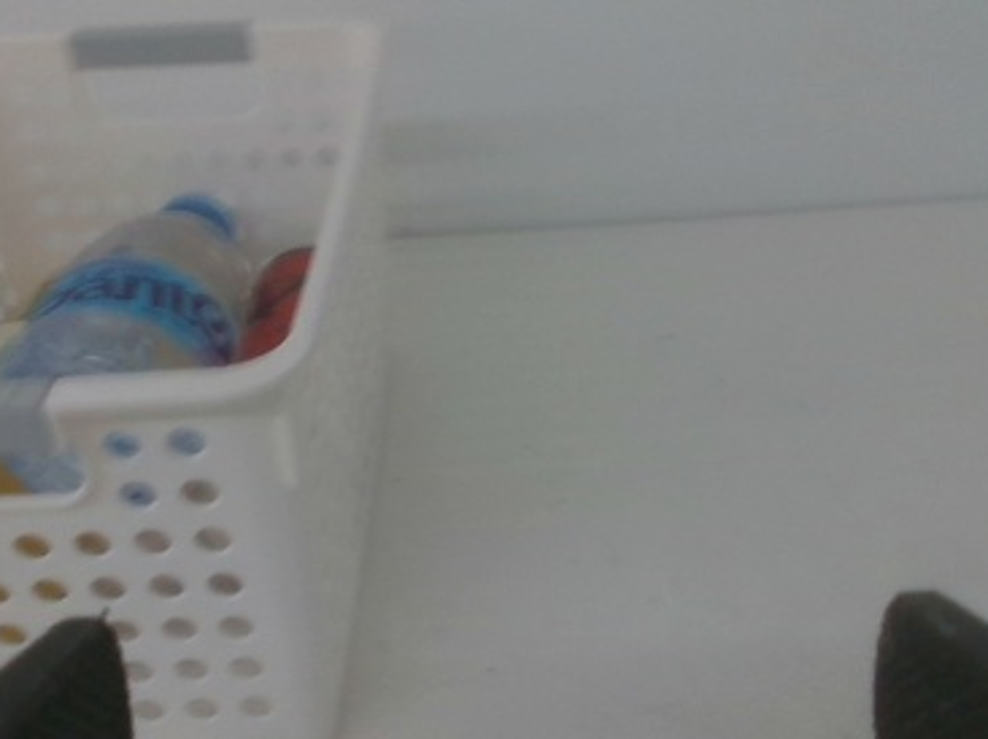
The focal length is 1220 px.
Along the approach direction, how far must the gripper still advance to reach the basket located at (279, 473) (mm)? 153 mm
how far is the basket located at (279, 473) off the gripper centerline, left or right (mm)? left by 46 mm
